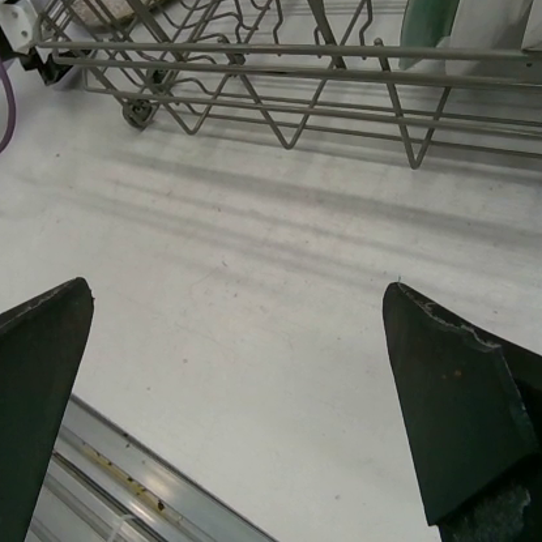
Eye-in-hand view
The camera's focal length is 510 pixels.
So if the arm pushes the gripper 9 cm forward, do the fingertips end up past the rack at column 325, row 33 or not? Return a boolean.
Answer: false
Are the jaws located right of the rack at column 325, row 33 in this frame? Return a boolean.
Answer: false
